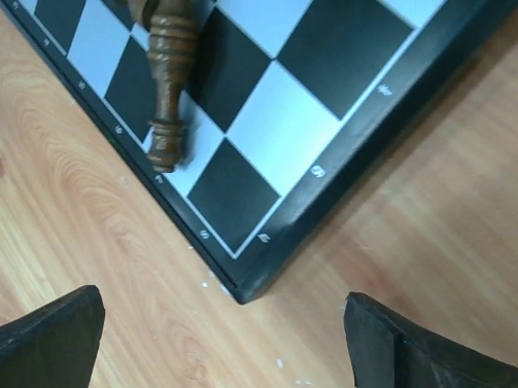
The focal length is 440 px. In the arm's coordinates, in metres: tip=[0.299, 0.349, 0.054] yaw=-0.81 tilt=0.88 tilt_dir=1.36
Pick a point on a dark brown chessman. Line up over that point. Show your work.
Dark brown chessman: pixel (169, 30)
Going straight down, the gripper lands at: (254, 284)
Offset right in the picture: about -0.023 m
Offset up in the picture: about 0.089 m
Picture right, in the arm's axes = (cos(yaw), sin(yaw)) = (cos(-0.81), sin(-0.81)) = (0.689, -0.724)
Picture up, in the arm's axes = (-sin(yaw), cos(yaw)) = (0.724, 0.689)
Move = offset right * picture right + offset up * picture up = -0.023 * (0.689, -0.724) + 0.089 * (0.724, 0.689) = (0.049, 0.078) m
Target = tip + move = (0.299, 0.349) + (0.049, 0.078) = (0.348, 0.427) m
Length of the move = sqrt(0.049^2 + 0.078^2) = 0.092 m
Lined up to begin with (within 0.02 m)? 0.092 >= 0.02, so no
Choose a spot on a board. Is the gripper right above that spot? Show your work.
Board: pixel (321, 72)
Going straight down, the gripper lands at: (254, 284)
Offset right in the picture: about 0.027 m
Offset up in the picture: about 0.071 m
Picture right, in the arm's axes = (cos(yaw), sin(yaw)) = (cos(-0.81), sin(-0.81)) = (0.689, -0.724)
Picture up, in the arm's axes = (-sin(yaw), cos(yaw)) = (0.724, 0.689)
Move = offset right * picture right + offset up * picture up = 0.027 * (0.689, -0.724) + 0.071 * (0.724, 0.689) = (0.070, 0.029) m
Target = tip + move = (0.299, 0.349) + (0.070, 0.029) = (0.369, 0.378) m
Length of the move = sqrt(0.070^2 + 0.029^2) = 0.076 m
Lined up (within 0.02 m)? 0.076 >= 0.02, so no
